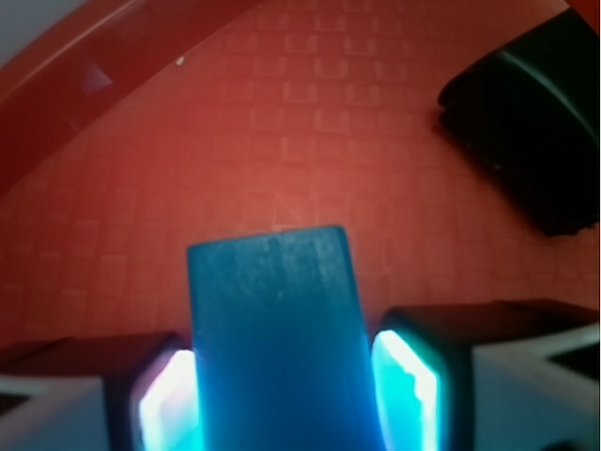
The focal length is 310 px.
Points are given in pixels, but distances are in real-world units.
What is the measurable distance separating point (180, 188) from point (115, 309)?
0.030 m

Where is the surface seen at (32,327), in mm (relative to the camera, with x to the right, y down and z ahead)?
(-56, 22, 64)

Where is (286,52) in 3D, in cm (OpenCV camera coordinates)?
(0.0, -4.8, 8.1)

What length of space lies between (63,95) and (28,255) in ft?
0.125

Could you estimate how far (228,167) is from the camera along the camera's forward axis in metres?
0.074

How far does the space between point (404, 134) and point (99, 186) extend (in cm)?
7.6

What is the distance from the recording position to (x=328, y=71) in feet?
0.263

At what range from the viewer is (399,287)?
68mm

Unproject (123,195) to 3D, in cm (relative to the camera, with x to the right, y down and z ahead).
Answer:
(-3.8, -0.8, 7.1)

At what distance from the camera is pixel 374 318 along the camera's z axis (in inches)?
2.61

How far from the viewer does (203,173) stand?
73mm

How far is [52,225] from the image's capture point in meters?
0.069

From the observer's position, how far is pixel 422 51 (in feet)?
0.272

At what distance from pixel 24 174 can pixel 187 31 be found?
5.5cm

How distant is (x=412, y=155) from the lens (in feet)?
0.249

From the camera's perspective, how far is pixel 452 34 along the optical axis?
85 mm

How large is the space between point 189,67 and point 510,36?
96 mm

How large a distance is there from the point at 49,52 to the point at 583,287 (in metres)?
0.140
